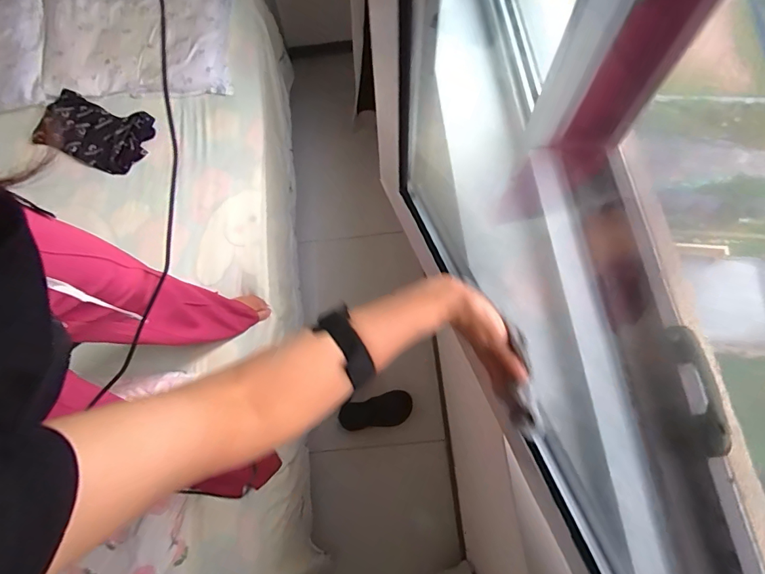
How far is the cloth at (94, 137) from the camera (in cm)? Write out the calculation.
Edge pixels: (42, 115), (146, 153)
Physical size ≈ 34.9 cm
Size in pixels = √((146 − 42)² + (153 − 115)²) = 111 px
Focal length ≈ 440 px
Distance = focal length × physical size / size in pixels = 440 × 34.9 / 111 = 138.3 cm
